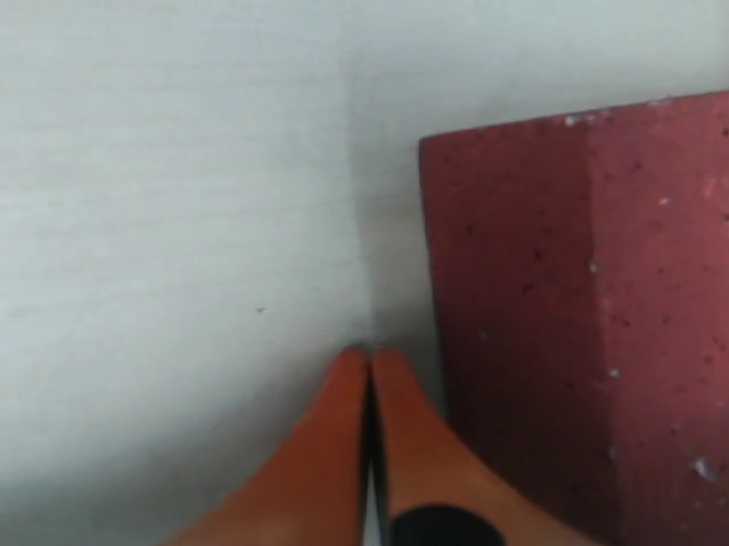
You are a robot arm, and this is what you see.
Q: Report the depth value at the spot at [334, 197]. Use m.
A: The camera is 0.118 m from the spot at [334, 197].
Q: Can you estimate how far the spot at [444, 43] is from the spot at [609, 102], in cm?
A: Close to 5.4 cm.
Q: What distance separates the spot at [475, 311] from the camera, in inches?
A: About 4.4 in from the camera.
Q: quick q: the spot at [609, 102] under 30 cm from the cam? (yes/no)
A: yes
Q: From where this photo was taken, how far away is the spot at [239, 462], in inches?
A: 4.5 in from the camera.
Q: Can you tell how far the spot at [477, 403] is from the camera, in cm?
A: Its depth is about 11.7 cm.
